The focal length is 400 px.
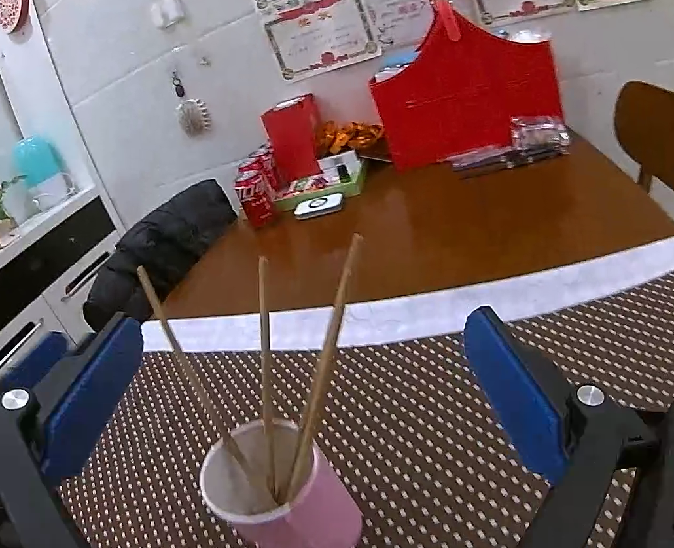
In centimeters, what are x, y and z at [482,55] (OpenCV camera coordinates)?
(29.9, -41.5, 67.7)

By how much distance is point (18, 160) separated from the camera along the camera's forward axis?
3.668 feet

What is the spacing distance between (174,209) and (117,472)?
0.657m

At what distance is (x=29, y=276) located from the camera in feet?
3.283

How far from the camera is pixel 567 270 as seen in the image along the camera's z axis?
0.421 meters

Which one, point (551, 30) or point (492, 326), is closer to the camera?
point (492, 326)

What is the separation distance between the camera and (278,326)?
528 millimetres

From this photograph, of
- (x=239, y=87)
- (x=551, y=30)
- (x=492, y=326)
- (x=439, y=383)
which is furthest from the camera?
(x=239, y=87)

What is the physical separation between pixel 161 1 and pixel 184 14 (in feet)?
0.308

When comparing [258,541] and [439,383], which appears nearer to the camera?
[258,541]

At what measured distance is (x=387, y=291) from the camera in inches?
20.60

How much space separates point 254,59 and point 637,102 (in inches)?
38.26

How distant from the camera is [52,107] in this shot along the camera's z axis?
3.700ft

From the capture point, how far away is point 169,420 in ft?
1.401

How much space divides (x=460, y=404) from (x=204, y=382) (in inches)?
11.81

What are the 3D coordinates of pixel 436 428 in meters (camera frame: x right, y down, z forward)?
(0.087, 0.138, 0.331)

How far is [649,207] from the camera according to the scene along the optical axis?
441 mm

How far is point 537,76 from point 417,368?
2.148 feet

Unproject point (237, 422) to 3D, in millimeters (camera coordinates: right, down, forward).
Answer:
(-101, 162, 403)

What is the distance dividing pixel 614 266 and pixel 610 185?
0.214 m

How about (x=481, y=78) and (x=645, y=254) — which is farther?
(x=481, y=78)

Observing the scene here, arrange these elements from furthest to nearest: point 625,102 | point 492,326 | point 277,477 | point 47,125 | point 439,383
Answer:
point 47,125
point 625,102
point 439,383
point 277,477
point 492,326

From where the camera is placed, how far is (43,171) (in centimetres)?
117.3
